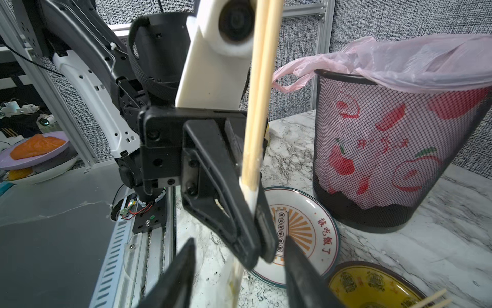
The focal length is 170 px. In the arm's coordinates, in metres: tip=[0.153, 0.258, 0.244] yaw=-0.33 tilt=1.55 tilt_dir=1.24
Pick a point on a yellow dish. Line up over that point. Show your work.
Yellow dish: at (369, 282)
Going straight down, the gripper lands at: (240, 247)
Error right in the picture ~ 0.175 m
Error up in the picture ~ 0.083 m (as if seen from straight overhead; perspective puts the point's pixel below the landing spot)
Picture right, in the arm's axes = (cos(yaw), sin(yaw)) = (cos(-0.33), sin(-0.33)) = (0.946, -0.324)
Picture up, in the arm's axes = (-sin(yaw), cos(yaw)) = (0.324, 0.946)
Move = error right * picture right + error up * picture up = 0.175 * (0.946, -0.324) + 0.083 * (0.324, 0.946) = (0.192, 0.022) m
Target = tip + move = (0.153, 0.258) + (0.192, 0.022) = (0.345, 0.280) m
Length of the move = sqrt(0.192**2 + 0.022**2) = 0.193 m
Already lined up (within 0.02 m)? 0.193 >= 0.02, so no
